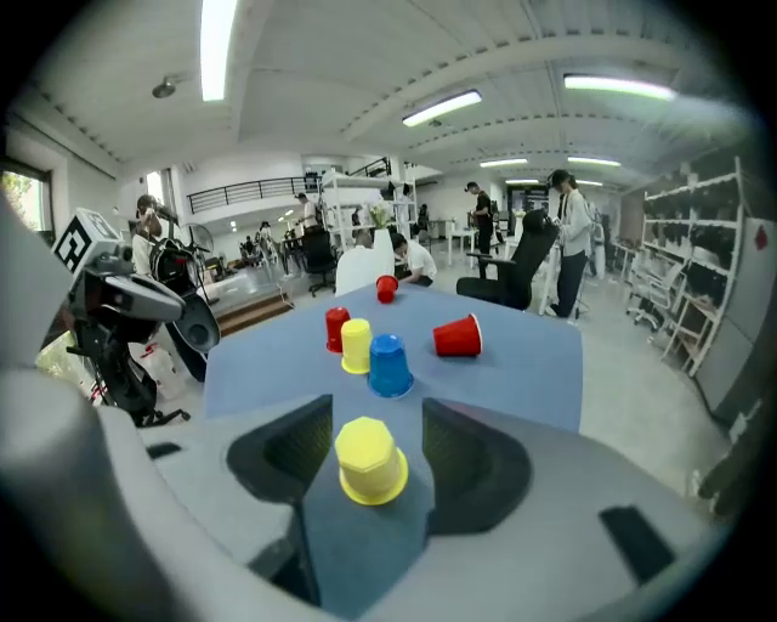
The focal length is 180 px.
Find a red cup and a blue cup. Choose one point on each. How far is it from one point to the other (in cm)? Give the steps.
Red cup: pixel (459, 338), depth ≈ 29.5 cm
Blue cup: pixel (390, 374), depth ≈ 24.6 cm
Difference in the image plane ≈ 12.9 cm
Depth difference = 29.5 - 24.6 = 4.9 cm
Distance = √(difference in the image plane² + depth difference²) = √(12.9² + 4.9²) = 13.8 cm
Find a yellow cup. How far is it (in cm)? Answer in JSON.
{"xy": [373, 467], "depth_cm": 11.3}
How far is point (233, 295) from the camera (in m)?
2.87
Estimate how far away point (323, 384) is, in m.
0.29
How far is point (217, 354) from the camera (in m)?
0.39
